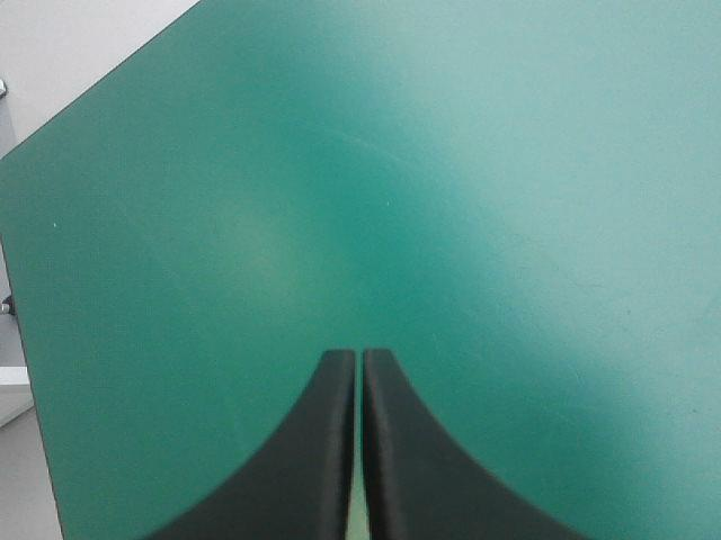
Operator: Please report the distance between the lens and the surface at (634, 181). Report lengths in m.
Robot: Roughly 0.362 metres.
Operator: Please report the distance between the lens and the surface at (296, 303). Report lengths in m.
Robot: Roughly 0.442 metres.
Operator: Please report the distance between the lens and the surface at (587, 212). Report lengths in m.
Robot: Roughly 0.370 metres.
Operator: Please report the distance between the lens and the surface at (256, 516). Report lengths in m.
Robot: Roughly 0.062 metres.
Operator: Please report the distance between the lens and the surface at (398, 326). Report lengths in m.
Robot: Roughly 0.405 metres.
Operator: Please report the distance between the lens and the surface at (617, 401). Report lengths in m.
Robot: Roughly 0.342 metres.
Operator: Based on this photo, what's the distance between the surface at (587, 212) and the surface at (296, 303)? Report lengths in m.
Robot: Roughly 0.223 metres.
